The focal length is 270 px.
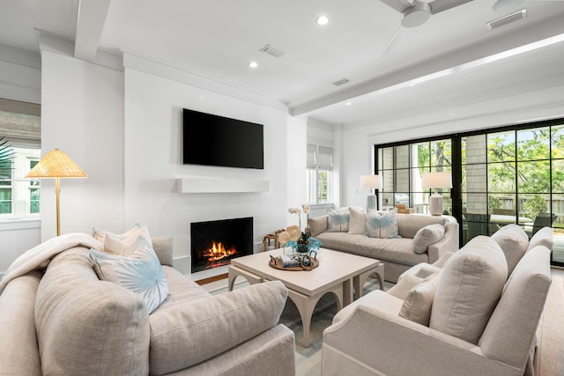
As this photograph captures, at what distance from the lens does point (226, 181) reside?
364cm

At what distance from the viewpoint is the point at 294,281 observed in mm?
2094

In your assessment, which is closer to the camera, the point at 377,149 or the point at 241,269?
the point at 241,269

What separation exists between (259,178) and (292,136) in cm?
116

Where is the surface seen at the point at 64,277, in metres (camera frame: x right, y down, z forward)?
(-0.75, 0.31, 0.92)

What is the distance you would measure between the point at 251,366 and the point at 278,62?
3.07 metres

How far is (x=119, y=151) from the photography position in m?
3.02

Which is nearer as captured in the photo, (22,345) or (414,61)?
(22,345)

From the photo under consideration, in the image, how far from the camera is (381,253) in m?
3.32

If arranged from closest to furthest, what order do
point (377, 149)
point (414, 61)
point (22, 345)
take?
point (22, 345) < point (414, 61) < point (377, 149)

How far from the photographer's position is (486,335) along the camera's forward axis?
1.00m

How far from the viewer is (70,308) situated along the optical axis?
0.69 m

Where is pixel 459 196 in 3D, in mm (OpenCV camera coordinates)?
(3045, 151, 4555)

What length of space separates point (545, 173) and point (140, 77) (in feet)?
18.1

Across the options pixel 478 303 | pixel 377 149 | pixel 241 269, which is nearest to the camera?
pixel 478 303

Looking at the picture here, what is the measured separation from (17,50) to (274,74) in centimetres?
281

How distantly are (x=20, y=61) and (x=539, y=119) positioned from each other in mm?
6463

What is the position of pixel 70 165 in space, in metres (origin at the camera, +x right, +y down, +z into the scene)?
(-1.82, -0.20, 2.28)

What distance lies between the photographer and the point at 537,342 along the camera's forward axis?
1.25m

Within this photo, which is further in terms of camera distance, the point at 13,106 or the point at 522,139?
the point at 522,139

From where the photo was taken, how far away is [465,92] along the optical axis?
4109 millimetres

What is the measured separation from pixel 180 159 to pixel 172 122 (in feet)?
1.51

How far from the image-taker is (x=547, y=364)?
1147mm
